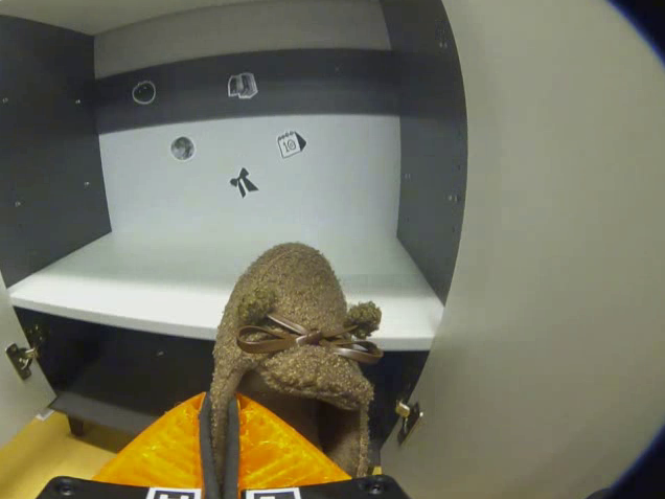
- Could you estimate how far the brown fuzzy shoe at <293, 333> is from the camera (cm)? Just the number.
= 14.9
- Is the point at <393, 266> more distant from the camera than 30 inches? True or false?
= False.
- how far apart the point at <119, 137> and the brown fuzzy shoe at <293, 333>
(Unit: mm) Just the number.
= 513
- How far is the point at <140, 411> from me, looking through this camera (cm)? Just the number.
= 32.8
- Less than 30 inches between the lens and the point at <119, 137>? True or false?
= True.
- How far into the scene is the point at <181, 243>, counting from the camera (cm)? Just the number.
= 47.2
